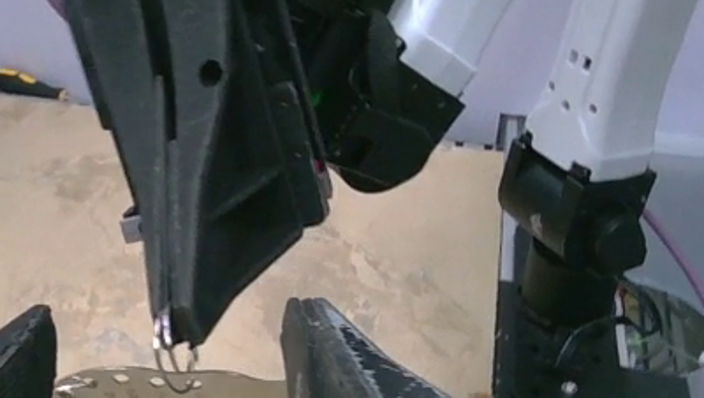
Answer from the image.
Input: How far is the spot at pixel x=440, y=85 from where the picture was taken?
1) 371 mm
2) 174 mm
Output: 1) 371 mm
Input: Give me the direct distance from the spot at pixel x=674, y=372 to the spot at pixel x=152, y=95.
1) 175 mm
2) 286 mm
3) 466 mm
4) 108 mm
Output: 3) 466 mm
Input: Find the depth of the spot at pixel x=465, y=201.
1) 735 mm
2) 1056 mm
3) 1515 mm
4) 512 mm
Output: 1) 735 mm
Input: what depth is the spot at pixel x=36, y=184 at
1) 2449 mm
2) 1634 mm
3) 728 mm
4) 1091 mm
Output: 3) 728 mm
Input: What's the distance from my viewpoint to the spot at pixel x=454, y=279?
1) 316 mm
2) 155 mm
3) 1307 mm
4) 643 mm
Output: 4) 643 mm
Input: Which is closest to the camera between the spot at pixel x=674, y=372 and the spot at pixel x=152, y=95?
1) the spot at pixel x=152, y=95
2) the spot at pixel x=674, y=372
Output: 1) the spot at pixel x=152, y=95
